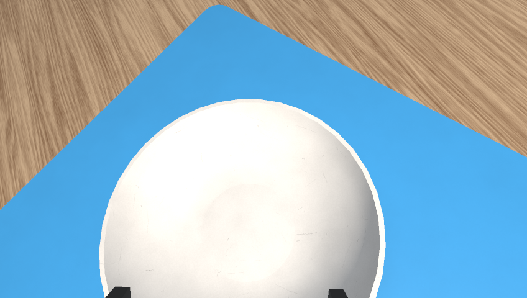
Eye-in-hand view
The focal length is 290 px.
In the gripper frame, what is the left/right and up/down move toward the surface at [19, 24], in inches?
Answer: left: 10.9, up: 5.7
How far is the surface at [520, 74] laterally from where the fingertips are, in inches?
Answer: right: 9.1
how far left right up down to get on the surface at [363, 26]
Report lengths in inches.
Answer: right: 4.5, up: 5.2
